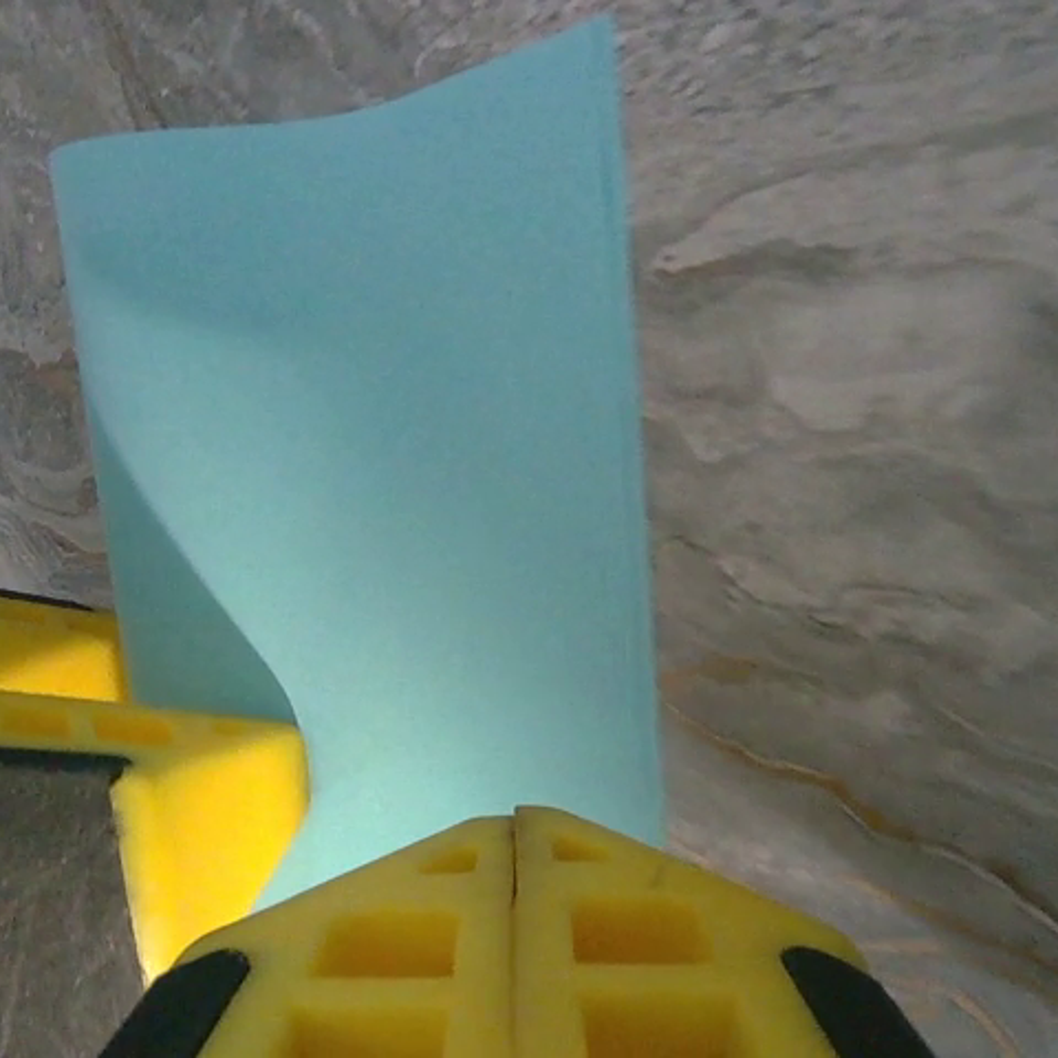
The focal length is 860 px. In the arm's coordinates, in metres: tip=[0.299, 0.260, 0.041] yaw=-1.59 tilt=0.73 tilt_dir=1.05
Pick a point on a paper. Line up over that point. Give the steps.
Paper: at (358, 329)
Spot straight below the gripper: (629, 782)
Gap right in the picture: about -0.040 m
Gap up in the picture: about 0.061 m
Picture right, in the arm's axes = (cos(yaw), sin(yaw)) = (cos(-1.59), sin(-1.59)) = (-0.019, -1.000)
Picture up, in the arm's axes = (-sin(yaw), cos(yaw)) = (1.000, -0.019)
Move = gap right * picture right + gap up * picture up = -0.040 * (-0.019, -1.000) + 0.061 * (1.000, -0.019) = (0.062, 0.039) m
Goal = tip + move = (0.299, 0.260) + (0.062, 0.039) = (0.361, 0.299) m
Length of the move = sqrt(0.062^2 + 0.039^2) = 0.073 m
Lined up before the move (within 0.02 m)? 0.073 >= 0.02, so no
